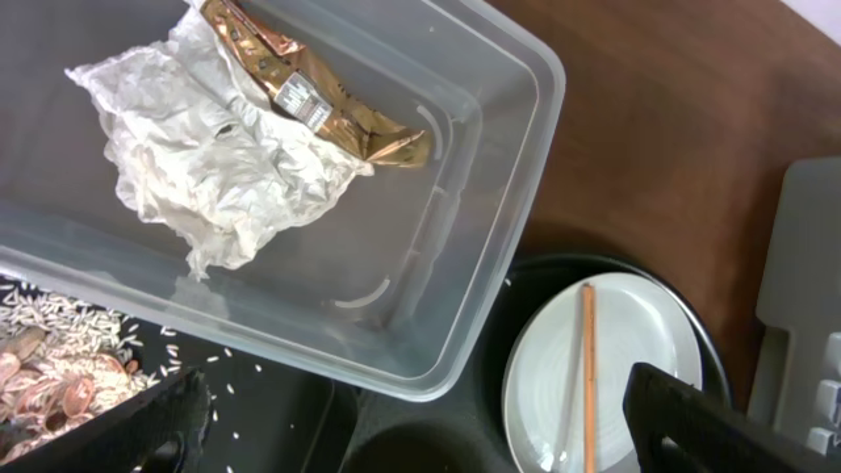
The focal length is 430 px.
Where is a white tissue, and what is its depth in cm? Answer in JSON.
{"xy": [225, 157], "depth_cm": 22.8}
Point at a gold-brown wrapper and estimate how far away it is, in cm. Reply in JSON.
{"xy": [309, 97], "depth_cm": 24.6}
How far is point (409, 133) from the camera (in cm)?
26.2
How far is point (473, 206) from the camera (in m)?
0.262
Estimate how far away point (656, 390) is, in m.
0.085
